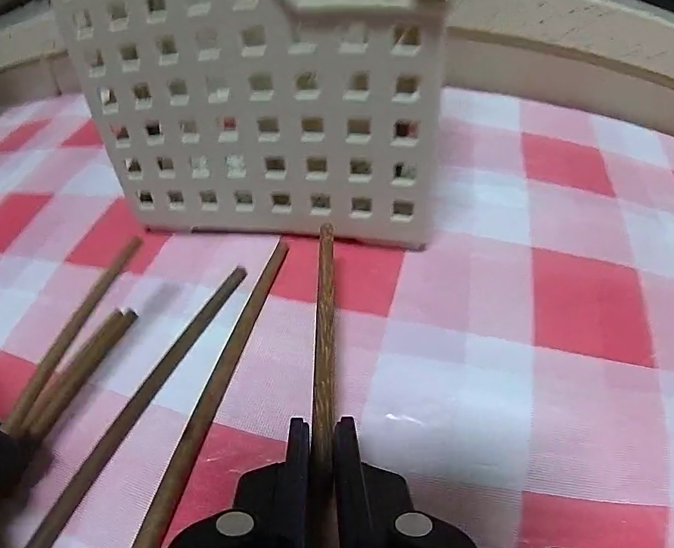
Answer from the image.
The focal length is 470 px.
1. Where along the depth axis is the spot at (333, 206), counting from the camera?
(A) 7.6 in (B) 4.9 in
A
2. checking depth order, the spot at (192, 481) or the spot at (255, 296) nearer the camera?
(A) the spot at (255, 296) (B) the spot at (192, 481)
B
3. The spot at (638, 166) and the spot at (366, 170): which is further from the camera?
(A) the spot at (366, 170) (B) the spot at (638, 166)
B
